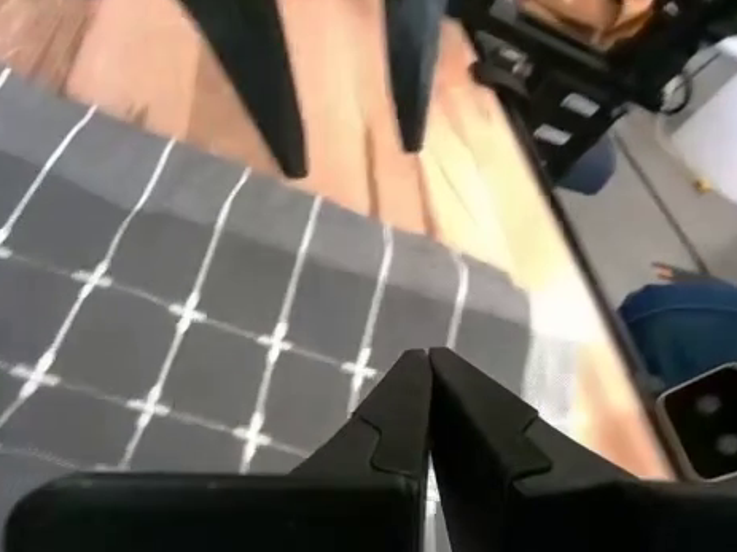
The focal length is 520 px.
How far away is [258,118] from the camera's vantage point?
0.485ft

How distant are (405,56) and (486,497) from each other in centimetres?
11.1

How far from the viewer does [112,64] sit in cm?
24.8

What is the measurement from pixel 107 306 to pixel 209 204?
0.066 meters

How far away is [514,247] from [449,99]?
152 millimetres

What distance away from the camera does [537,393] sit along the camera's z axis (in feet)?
0.765

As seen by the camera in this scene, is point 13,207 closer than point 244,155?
Yes

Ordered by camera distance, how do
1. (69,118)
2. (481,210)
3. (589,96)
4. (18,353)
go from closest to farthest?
(18,353) < (69,118) < (481,210) < (589,96)

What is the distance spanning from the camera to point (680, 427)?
24.7 cm

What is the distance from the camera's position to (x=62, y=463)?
0.132m

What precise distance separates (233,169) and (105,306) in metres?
0.094

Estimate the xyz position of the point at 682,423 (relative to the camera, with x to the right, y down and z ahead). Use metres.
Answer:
(0.151, 0.072, 0.247)

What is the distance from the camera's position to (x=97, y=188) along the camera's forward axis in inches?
7.57

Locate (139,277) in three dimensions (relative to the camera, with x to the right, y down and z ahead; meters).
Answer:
(-0.080, 0.001, 0.178)

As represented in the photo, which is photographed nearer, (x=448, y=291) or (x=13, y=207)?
(x=13, y=207)

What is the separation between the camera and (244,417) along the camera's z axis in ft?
0.538

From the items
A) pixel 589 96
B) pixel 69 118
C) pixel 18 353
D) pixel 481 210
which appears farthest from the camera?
pixel 589 96

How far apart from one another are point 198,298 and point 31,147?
8.8 centimetres

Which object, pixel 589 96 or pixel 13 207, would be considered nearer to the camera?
pixel 13 207

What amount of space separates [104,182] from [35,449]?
105 millimetres

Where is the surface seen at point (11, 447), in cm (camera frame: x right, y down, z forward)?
(-9.1, 4.4, 12.8)

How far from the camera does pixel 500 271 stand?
0.282m

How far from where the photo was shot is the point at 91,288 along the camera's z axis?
0.546ft
